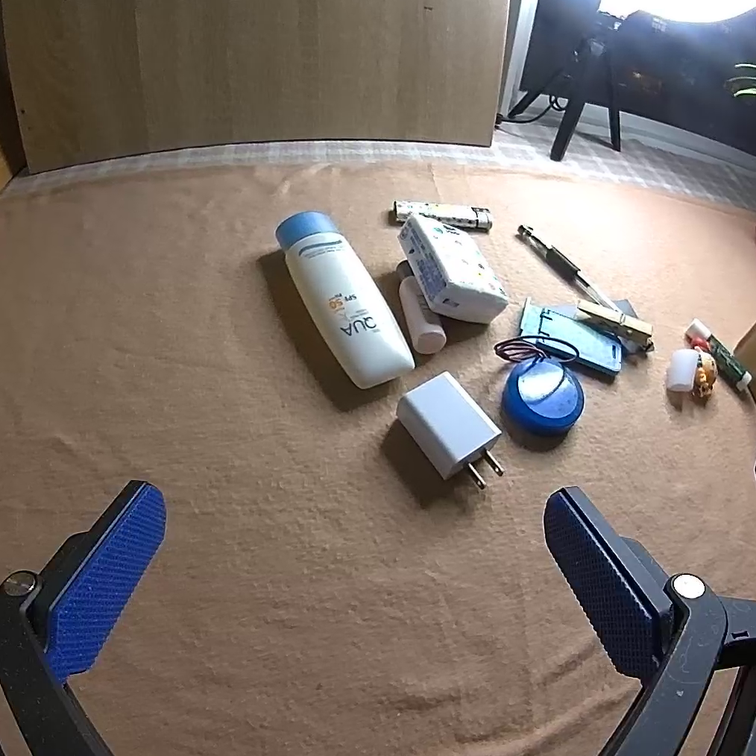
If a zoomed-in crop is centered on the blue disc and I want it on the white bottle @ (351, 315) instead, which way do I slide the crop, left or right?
left
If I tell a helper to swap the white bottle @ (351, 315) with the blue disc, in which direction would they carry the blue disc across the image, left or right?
left
